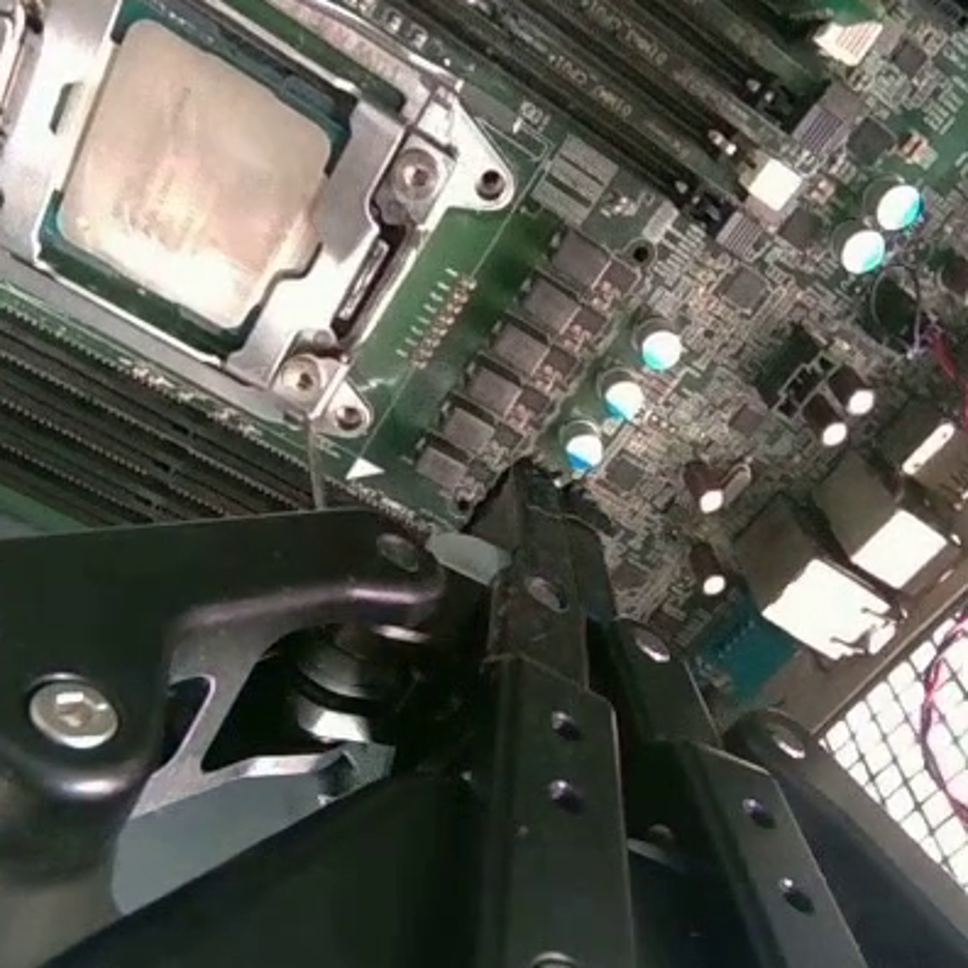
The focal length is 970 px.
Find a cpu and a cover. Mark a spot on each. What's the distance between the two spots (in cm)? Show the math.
Cpu: pixel (191, 167), depth ≈ 17.3 cm
Cover: pixel (365, 231), depth ≈ 18.0 cm
Gap in the image plane ≈ 3.2 cm
Depth gap = 18.0 − 17.3 = 0.7 cm
Distance = √(gap in the image plane² + depth gap²) = √(3.2² + 0.7²) = 3.3 cm
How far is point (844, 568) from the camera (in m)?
0.198
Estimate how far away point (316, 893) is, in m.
0.070
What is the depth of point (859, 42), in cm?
15.1
